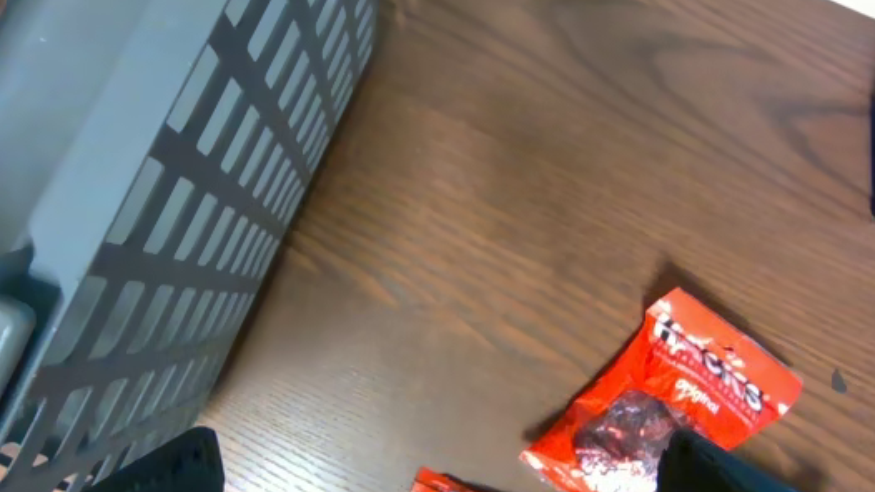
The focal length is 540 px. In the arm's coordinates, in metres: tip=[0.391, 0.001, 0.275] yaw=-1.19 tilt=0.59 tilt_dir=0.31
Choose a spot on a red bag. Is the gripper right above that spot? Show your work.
Red bag: pixel (692, 378)
Spot straight below the gripper: (414, 371)
Error right in the picture ≈ 0.180 m
Error up in the picture ≈ -0.002 m
Picture right, in the arm's axes = (cos(yaw), sin(yaw)) = (cos(-1.19), sin(-1.19)) = (0.372, -0.928)
Picture up, in the arm's axes = (-sin(yaw), cos(yaw)) = (0.928, 0.372)
Move = error right × picture right + error up × picture up = 0.180 × (0.372, -0.928) + (-0.002) × (0.928, 0.372) = (0.065, -0.168) m
New position = tip + move = (0.391, 0.001) + (0.065, -0.168) = (0.456, -0.167) m
Distance to move = √(0.065² + (-0.168)²) = 0.180 m
Lined up (within 0.02 m)? 0.180 ≥ 0.02, so no
